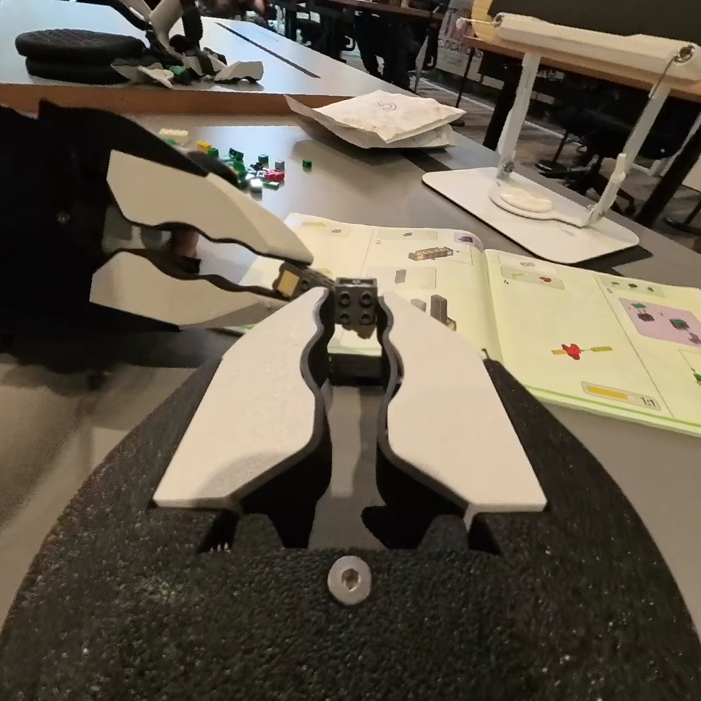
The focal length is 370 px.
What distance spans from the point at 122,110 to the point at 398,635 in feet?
2.234

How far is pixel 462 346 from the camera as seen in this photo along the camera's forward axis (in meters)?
0.099

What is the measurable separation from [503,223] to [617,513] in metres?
0.391

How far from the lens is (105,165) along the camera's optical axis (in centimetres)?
15.2

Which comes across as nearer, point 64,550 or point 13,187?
point 64,550

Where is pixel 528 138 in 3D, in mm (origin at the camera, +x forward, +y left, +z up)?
(3298, -1657, 1969)

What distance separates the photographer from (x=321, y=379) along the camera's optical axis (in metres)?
0.108

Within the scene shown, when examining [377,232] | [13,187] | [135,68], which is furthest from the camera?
[135,68]

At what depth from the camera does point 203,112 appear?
554mm

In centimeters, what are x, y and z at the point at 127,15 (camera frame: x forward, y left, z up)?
(56.4, 35.8, 53.8)

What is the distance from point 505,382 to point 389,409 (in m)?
0.029

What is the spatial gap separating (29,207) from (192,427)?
0.148 m

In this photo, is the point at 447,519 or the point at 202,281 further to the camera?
the point at 202,281

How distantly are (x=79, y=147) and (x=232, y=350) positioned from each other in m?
0.129

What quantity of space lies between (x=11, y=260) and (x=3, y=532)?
10.9 centimetres

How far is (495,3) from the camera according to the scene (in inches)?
14.80

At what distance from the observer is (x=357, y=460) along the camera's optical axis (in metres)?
0.188

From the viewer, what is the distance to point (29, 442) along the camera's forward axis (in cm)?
17.5

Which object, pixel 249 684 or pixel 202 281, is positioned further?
pixel 202 281

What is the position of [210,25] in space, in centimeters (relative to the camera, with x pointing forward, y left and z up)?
(114.3, 45.4, 105.9)

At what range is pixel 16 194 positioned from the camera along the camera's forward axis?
0.152 metres

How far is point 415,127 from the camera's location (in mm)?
486

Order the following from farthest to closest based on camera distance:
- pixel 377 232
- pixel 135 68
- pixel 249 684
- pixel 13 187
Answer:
pixel 135 68 > pixel 377 232 > pixel 13 187 > pixel 249 684
